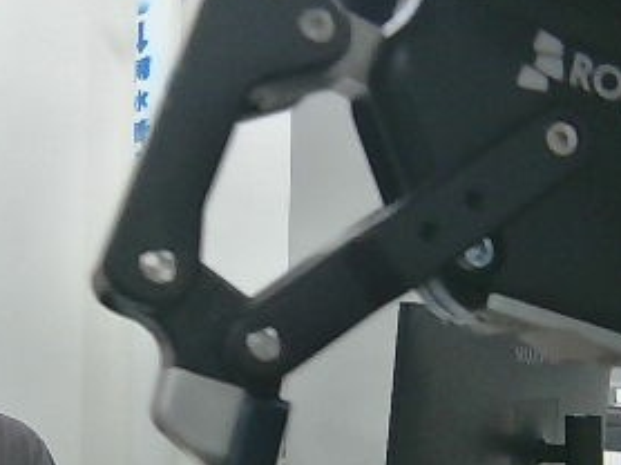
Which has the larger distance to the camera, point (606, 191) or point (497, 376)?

Point (497, 376)

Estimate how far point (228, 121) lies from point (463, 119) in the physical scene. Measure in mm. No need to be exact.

~38 millimetres

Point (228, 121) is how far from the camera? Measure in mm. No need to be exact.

~162 millimetres

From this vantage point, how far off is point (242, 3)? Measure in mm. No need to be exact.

~163 millimetres

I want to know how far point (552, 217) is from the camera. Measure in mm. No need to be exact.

~173 millimetres

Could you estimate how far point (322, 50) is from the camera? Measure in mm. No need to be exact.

~166 millimetres

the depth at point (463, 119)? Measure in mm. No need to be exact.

~169 millimetres

